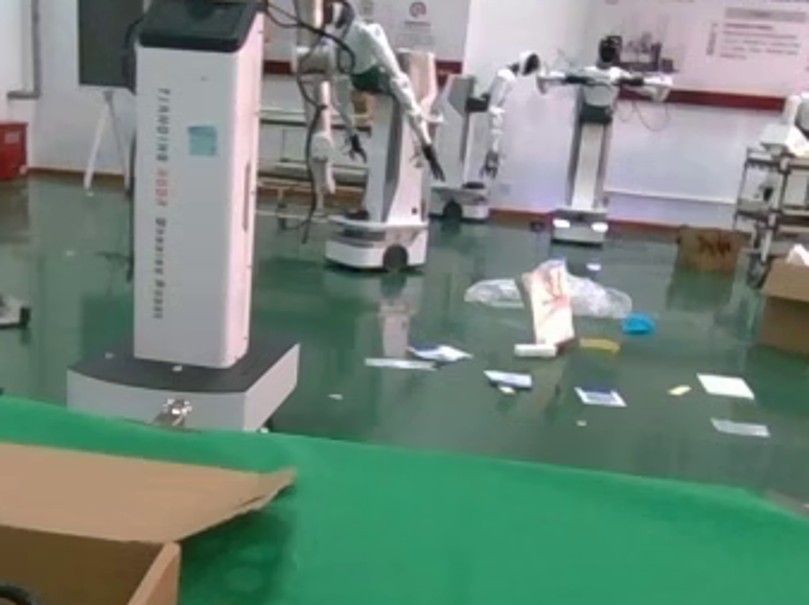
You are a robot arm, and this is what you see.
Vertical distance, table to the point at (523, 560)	0.0 cm.
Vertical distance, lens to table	28.4 cm.
